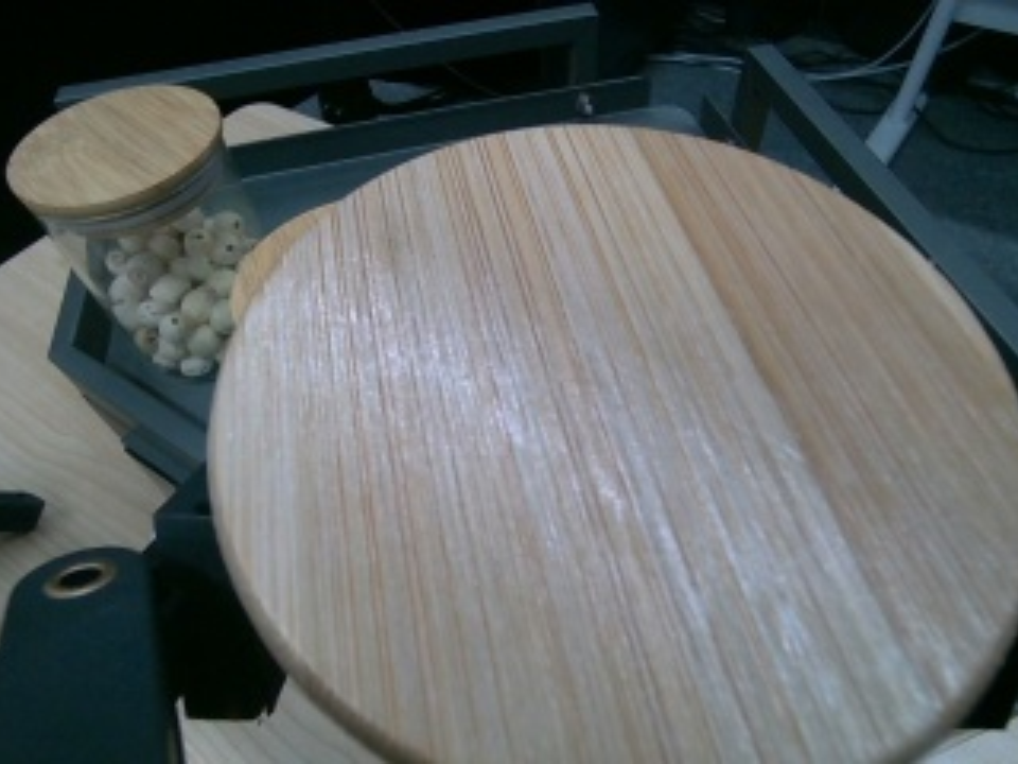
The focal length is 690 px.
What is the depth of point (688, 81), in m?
1.885
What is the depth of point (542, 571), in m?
0.061
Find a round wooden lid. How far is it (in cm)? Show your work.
Pixel: (119, 151)
Opposite edges: (10, 187), (218, 118)
Size in pixels = sqrt((218 - 10)**2 + (187 - 118)**2) = 219 px
Real size ~ 6.4 cm
Depth = focal length * real size / size in pixels = 690 * 6.4 / 219 = 20.2 cm
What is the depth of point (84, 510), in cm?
37.4
